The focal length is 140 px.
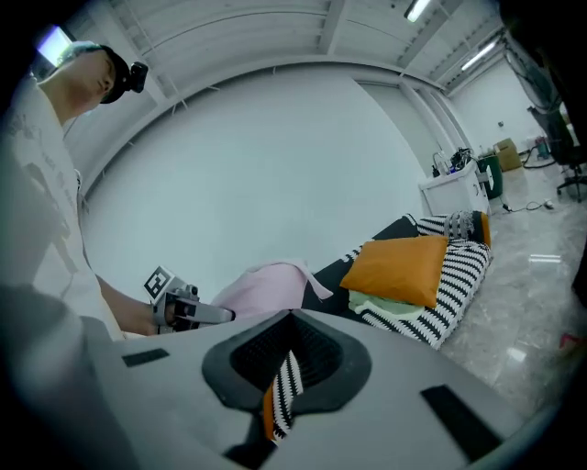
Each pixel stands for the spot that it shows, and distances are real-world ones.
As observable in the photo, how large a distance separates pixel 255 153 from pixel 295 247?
2.826ft

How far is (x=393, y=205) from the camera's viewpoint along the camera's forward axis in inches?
46.39

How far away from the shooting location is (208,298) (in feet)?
3.34

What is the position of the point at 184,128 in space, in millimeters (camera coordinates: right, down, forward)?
(-1069, -1062, 937)

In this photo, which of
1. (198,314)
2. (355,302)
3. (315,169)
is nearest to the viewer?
(198,314)

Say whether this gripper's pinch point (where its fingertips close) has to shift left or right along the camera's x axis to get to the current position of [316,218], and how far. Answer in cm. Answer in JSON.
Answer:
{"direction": "right", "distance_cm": 19.7}

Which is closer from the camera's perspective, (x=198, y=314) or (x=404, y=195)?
(x=198, y=314)

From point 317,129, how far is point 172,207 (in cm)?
149.0

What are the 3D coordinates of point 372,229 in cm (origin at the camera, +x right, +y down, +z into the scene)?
(72.4, -6.5, 116.6)

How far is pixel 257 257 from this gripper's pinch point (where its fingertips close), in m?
1.03

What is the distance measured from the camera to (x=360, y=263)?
2.718 feet

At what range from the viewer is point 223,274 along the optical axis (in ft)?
3.45

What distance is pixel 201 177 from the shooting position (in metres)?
1.00

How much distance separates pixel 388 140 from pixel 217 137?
5.701ft

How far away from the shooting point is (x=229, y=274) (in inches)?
41.64

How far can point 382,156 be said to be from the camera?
116.0cm

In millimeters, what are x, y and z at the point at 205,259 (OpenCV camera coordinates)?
(-733, 193, 1036)

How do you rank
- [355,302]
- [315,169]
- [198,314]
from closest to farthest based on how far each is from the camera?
[198,314], [355,302], [315,169]

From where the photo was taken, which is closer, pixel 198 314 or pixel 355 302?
pixel 198 314

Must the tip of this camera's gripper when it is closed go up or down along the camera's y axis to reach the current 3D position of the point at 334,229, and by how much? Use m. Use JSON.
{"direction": "up", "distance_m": 0.113}

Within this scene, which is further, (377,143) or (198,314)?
(377,143)

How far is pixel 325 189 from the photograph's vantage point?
111.6 cm

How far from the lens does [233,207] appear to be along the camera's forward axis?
1.05 m

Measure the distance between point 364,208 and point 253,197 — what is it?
0.96 meters

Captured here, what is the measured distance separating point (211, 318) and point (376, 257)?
0.87 m

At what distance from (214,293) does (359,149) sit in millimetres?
1869

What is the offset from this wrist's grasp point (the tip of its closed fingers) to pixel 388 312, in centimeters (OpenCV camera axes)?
(50.2, 34.6, 48.0)
